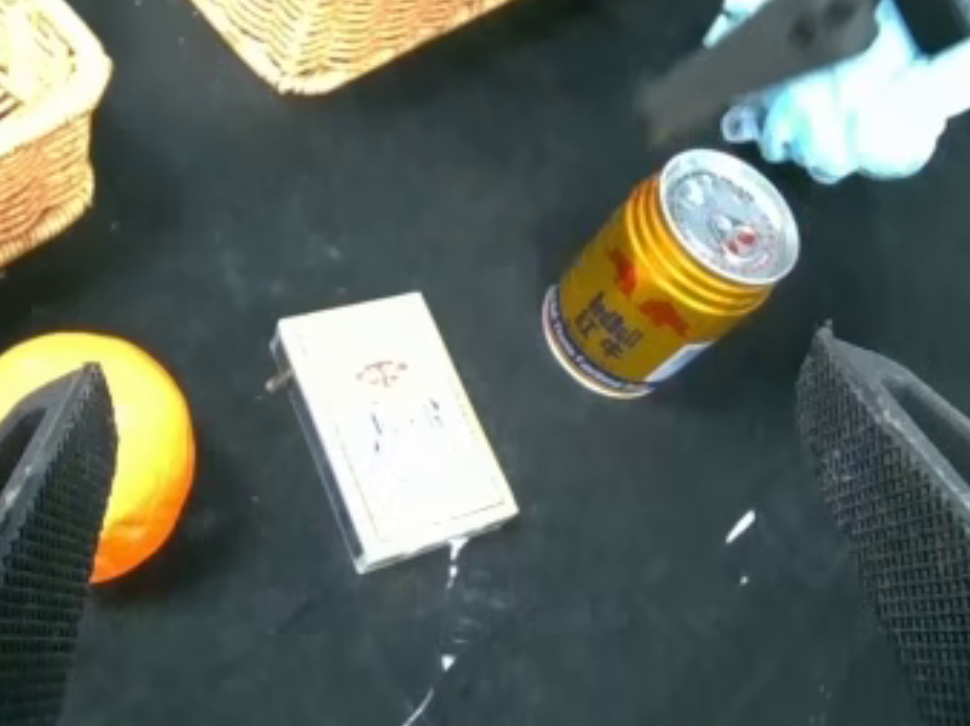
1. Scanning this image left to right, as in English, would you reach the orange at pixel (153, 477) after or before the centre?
Before
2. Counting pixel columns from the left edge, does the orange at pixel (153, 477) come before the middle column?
Yes
